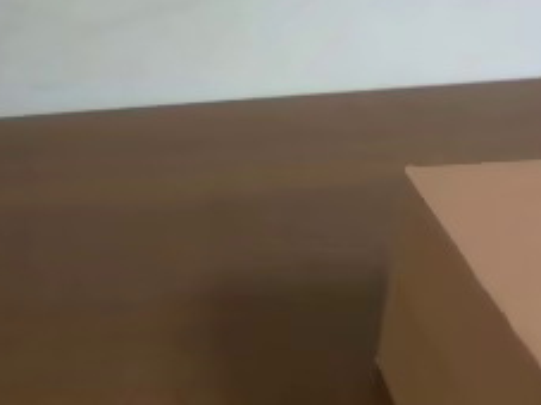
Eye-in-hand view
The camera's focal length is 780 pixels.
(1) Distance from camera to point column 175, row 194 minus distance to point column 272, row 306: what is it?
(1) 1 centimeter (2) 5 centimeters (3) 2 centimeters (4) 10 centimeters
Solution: (4)
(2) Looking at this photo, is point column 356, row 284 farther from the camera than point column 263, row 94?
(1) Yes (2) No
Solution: (2)
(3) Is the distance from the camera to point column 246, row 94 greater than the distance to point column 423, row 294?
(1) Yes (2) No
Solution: (1)
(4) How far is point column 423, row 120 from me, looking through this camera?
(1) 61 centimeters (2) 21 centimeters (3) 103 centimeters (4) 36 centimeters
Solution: (1)
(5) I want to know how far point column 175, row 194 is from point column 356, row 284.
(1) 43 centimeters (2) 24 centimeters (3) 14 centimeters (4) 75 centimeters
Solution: (3)
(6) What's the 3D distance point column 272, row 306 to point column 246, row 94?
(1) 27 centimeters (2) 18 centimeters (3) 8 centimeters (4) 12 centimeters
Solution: (1)
